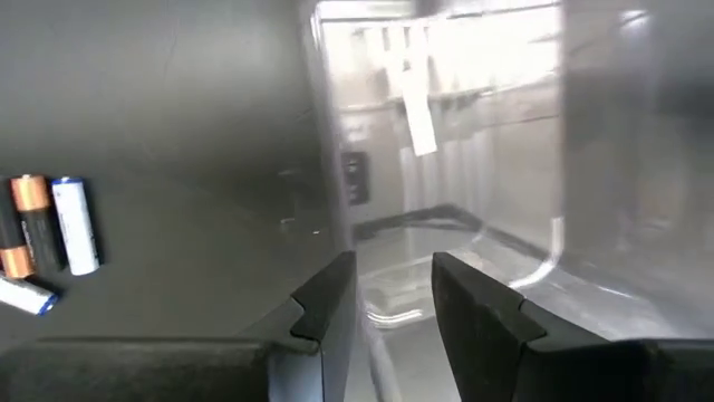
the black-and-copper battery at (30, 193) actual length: 4.3 cm
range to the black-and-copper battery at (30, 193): 14.8 cm
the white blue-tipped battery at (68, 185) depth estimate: 15.5 cm
